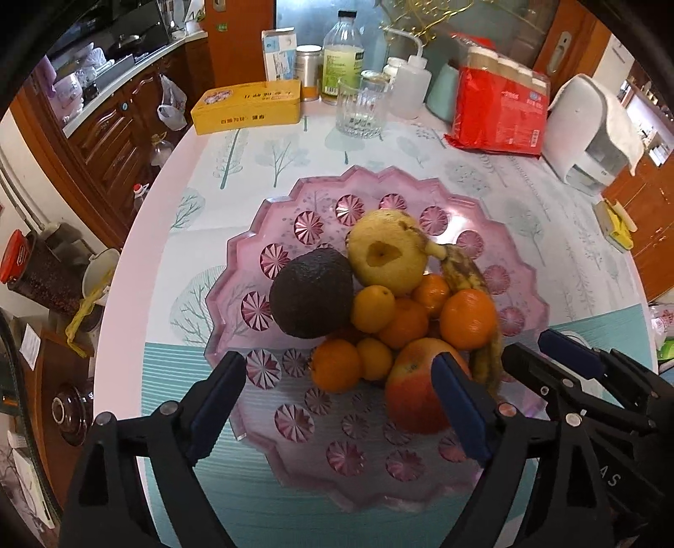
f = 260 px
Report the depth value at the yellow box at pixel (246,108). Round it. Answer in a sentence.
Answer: I'd estimate 32 cm.
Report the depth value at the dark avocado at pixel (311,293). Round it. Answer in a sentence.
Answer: I'd estimate 16 cm.
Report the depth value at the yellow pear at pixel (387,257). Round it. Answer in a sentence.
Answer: I'd estimate 20 cm.
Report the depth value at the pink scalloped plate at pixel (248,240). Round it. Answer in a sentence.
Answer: I'd estimate 19 cm.
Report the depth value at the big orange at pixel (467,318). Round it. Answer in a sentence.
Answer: I'd estimate 17 cm.
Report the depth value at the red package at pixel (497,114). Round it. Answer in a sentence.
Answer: I'd estimate 31 cm.
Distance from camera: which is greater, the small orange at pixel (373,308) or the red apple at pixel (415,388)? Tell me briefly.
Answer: The small orange, by depth.
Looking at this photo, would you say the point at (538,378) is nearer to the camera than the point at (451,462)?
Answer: yes
